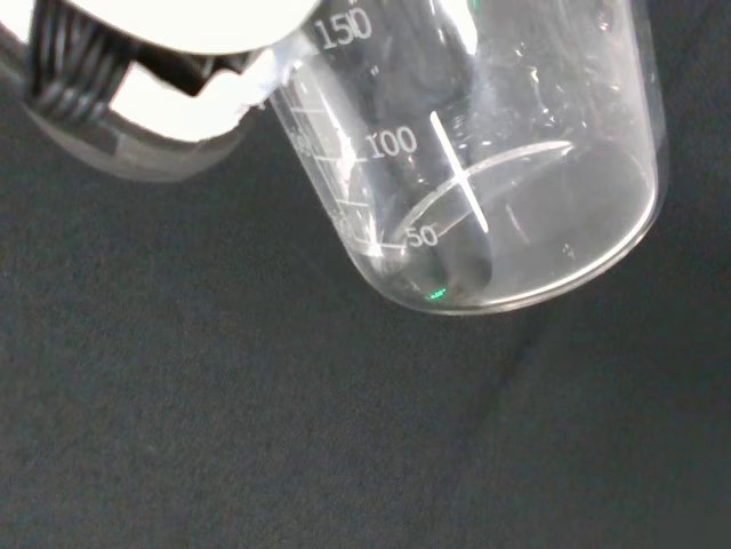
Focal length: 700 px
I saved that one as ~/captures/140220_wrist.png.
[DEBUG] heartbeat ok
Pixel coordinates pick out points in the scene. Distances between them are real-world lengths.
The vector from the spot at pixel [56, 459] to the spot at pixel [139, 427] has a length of 3.1 cm.
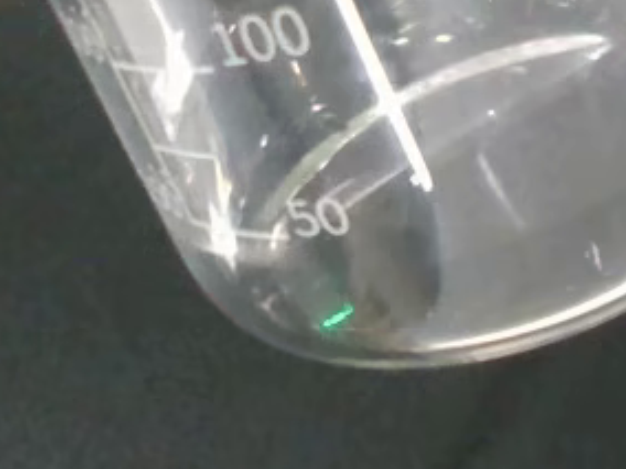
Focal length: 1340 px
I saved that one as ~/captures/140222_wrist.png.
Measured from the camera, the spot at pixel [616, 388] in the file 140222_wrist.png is 32.2 cm away.
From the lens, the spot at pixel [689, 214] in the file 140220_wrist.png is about 31.4 cm away.
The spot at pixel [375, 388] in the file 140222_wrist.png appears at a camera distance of 30.0 cm.
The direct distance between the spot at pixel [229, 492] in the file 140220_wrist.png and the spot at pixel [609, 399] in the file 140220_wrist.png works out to 17.4 cm.
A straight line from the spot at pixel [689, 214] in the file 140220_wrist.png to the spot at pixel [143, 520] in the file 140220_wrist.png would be 26.4 cm long.
